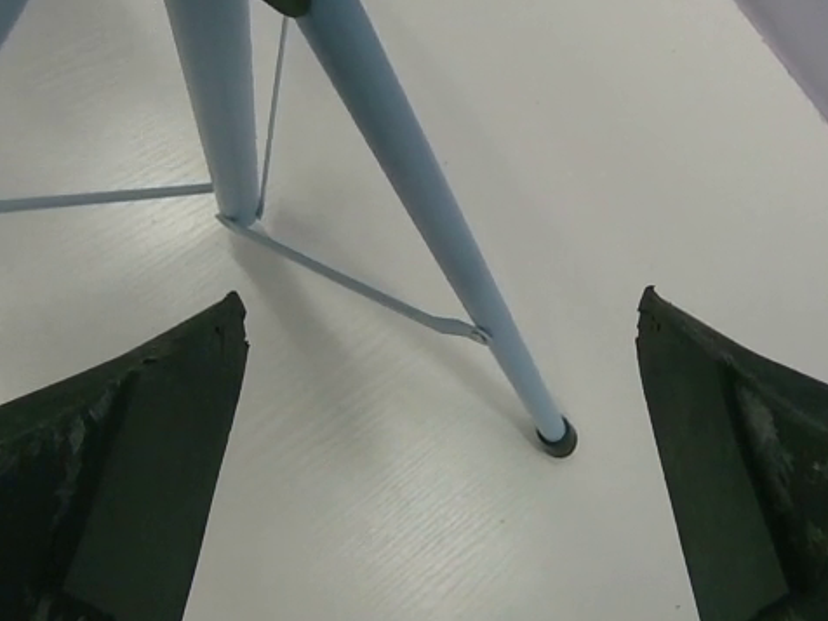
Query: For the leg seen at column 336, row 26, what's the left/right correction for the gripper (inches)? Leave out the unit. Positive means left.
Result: +0.7
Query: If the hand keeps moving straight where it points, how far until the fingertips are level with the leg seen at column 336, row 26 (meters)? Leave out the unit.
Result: 0.026
